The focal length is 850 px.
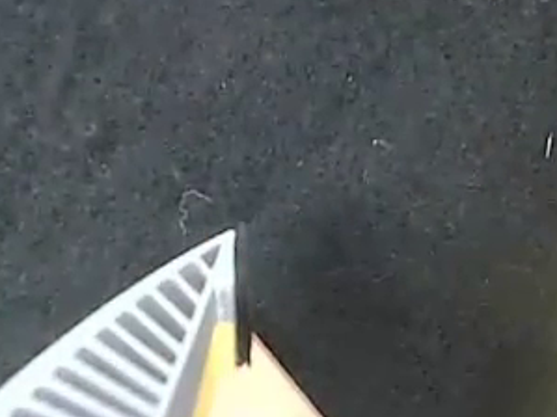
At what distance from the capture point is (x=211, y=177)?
150mm

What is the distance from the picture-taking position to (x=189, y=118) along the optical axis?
0.148 m

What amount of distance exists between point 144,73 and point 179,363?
0.061 metres

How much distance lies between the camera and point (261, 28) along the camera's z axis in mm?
148

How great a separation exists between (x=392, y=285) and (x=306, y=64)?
0.043 m

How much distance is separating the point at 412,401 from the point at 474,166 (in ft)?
0.145

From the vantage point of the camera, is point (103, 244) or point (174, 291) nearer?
point (174, 291)

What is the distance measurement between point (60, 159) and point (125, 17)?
0.027 meters

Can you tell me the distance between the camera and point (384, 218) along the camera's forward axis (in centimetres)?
15.4

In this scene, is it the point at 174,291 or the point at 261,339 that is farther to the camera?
the point at 261,339

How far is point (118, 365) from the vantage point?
0.105m

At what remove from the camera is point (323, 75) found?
0.492 feet

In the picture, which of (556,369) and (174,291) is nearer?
(174,291)

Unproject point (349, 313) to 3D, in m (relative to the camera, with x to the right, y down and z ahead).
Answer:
(0.013, 0.019, 0.156)

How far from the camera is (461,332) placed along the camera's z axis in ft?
0.519

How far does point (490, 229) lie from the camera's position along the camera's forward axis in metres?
0.156

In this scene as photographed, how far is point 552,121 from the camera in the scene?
155mm

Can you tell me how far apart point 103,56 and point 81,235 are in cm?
3.1

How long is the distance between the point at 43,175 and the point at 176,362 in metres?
0.056

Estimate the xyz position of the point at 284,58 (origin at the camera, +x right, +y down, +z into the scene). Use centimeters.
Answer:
(0.1, -2.7, 14.9)

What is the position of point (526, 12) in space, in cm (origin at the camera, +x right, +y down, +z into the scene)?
(4.5, -3.6, 15.2)
